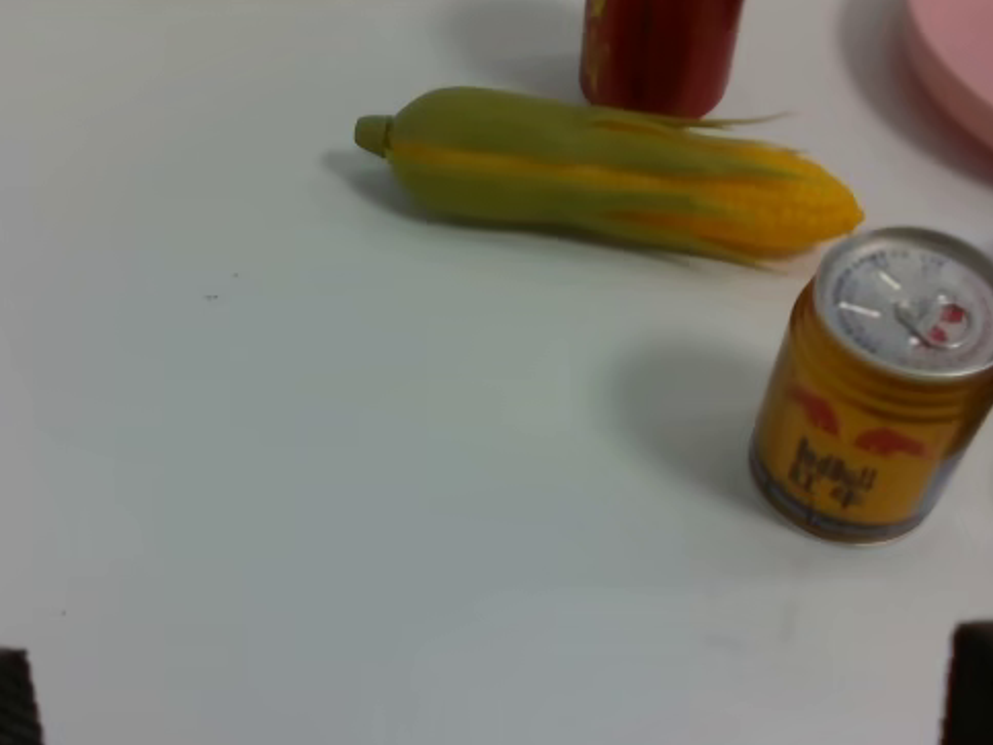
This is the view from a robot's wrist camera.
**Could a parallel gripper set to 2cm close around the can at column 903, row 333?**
nope

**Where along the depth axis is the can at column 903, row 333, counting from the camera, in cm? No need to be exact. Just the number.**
35

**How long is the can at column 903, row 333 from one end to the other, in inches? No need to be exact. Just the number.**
4

